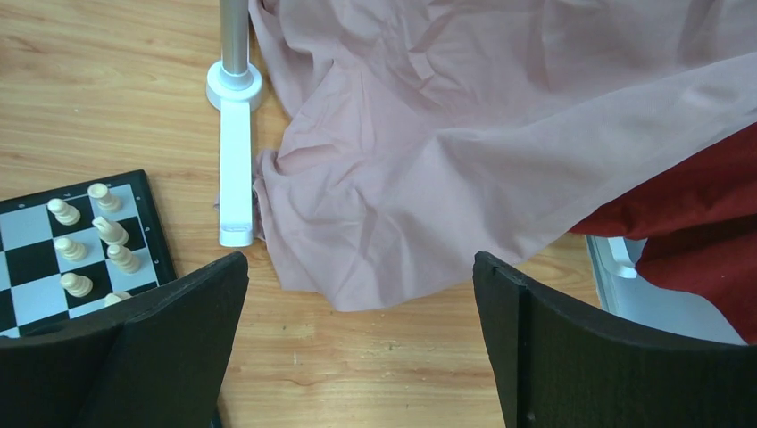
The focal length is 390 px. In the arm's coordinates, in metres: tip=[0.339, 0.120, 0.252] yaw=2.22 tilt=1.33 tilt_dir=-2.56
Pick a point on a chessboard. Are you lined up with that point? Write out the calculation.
Chessboard: at (37, 303)
Spot straight below the gripper: (304, 342)
Error right in the picture ≈ -0.208 m
Error up in the picture ≈ 0.017 m
Picture right, in the arm's axes = (cos(yaw), sin(yaw)) = (cos(2.22), sin(2.22)) = (-0.605, 0.797)
Picture up, in the arm's axes = (-sin(yaw), cos(yaw)) = (-0.797, -0.605)
Move = error right * picture right + error up * picture up = -0.208 * (-0.605, 0.797) + 0.017 * (-0.797, -0.605) = (0.112, -0.176) m
Target = tip + move = (0.339, 0.120) + (0.112, -0.176) = (0.451, -0.056) m
Distance to move = sqrt(0.112^2 + (-0.176)^2) = 0.209 m
Lined up (within 0.02 m)? 0.209 >= 0.02, so no
